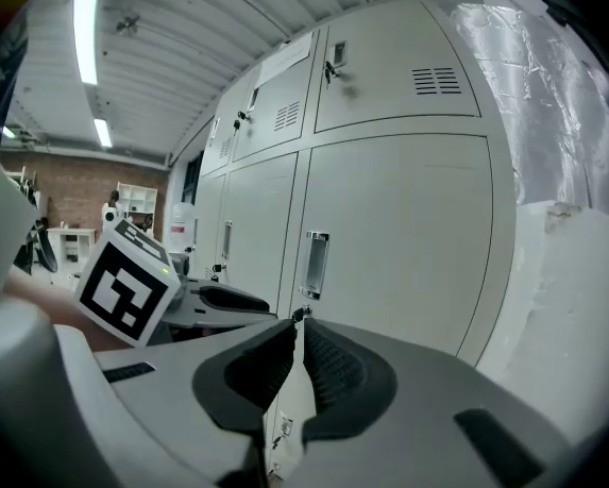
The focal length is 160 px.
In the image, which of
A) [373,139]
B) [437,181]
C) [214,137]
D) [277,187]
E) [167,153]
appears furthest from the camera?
[167,153]

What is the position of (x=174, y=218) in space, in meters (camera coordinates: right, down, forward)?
(-1.352, -0.262, 1.386)

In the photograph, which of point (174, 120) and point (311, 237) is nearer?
point (311, 237)

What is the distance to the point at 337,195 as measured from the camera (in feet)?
0.769

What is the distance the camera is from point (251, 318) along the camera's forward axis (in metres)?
0.157

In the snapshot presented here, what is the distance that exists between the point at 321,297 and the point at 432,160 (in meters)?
0.247

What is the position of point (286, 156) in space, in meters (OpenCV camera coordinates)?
(-0.035, -0.175, 0.297)

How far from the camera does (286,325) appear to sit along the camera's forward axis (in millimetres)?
101

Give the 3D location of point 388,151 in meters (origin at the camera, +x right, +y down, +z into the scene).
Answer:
(0.116, -0.126, 0.189)

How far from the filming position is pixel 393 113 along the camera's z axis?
0.179 m

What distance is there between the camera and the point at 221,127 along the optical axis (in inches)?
20.33

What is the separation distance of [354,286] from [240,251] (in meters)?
0.285

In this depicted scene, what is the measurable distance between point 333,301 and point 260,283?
6.67 inches

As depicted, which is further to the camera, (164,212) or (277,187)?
(164,212)

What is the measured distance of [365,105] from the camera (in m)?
0.203

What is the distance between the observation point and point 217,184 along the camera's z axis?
482mm

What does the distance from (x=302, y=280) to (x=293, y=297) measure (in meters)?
0.039

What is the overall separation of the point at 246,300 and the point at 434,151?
308 mm

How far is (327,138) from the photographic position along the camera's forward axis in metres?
0.243

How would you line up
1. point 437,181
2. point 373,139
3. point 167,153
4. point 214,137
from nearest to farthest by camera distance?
point 437,181, point 373,139, point 214,137, point 167,153

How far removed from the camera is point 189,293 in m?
0.143

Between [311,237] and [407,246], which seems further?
[311,237]

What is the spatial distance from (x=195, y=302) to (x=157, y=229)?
207.46 inches
